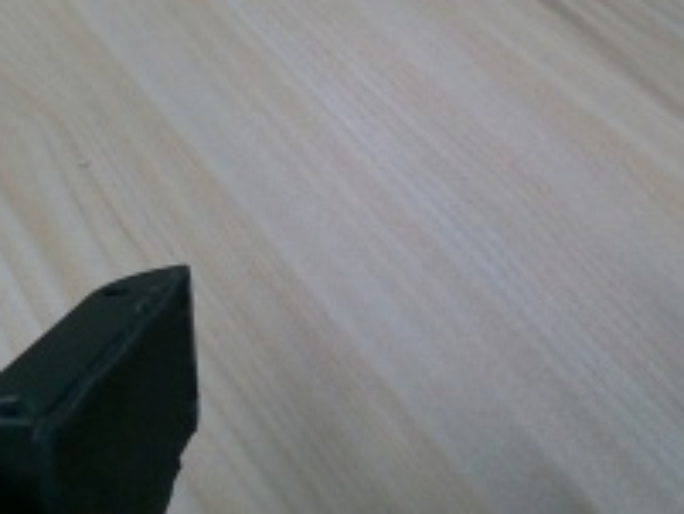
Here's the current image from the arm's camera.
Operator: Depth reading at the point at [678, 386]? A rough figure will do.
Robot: 0.14 m
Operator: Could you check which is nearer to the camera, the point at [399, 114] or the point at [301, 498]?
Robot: the point at [301, 498]
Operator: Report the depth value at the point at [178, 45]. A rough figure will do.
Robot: 0.19 m
